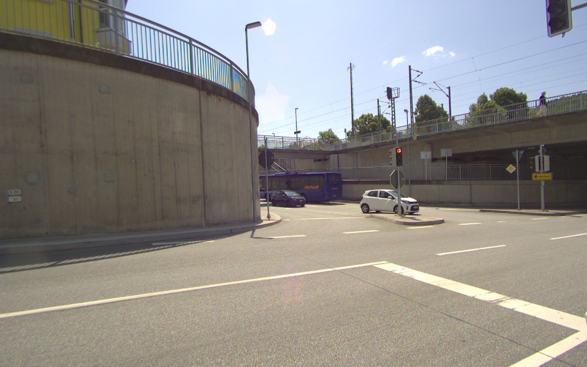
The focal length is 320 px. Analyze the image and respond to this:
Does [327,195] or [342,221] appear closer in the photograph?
[342,221]

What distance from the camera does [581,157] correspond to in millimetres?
34270

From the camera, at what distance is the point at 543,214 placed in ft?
56.6

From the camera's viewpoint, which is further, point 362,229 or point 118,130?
point 362,229

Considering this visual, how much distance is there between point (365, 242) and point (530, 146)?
3053 cm

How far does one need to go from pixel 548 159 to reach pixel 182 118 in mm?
36646

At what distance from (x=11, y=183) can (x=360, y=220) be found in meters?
11.6

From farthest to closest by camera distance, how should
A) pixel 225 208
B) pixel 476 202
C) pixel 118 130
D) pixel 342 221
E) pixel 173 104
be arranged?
pixel 476 202 → pixel 342 221 → pixel 225 208 → pixel 173 104 → pixel 118 130

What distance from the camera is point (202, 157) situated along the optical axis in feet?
36.0

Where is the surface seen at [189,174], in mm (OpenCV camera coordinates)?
(-3427, -298, 10486)

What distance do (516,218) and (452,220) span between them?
12.2 feet

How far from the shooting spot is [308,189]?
105 ft

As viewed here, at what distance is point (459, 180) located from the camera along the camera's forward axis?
27667mm

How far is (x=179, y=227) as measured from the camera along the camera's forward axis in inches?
375

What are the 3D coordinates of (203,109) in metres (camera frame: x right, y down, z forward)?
(-3.14, -2.48, 11.13)

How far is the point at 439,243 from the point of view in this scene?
327 inches

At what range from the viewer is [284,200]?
27.7 m

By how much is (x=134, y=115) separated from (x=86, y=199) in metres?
2.55

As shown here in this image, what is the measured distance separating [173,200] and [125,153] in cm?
192

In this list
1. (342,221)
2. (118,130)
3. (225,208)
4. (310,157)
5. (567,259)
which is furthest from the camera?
(310,157)

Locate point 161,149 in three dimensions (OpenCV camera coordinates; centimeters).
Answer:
(-400, -100, 964)

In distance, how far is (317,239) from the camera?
856cm

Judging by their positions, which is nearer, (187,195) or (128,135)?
(128,135)
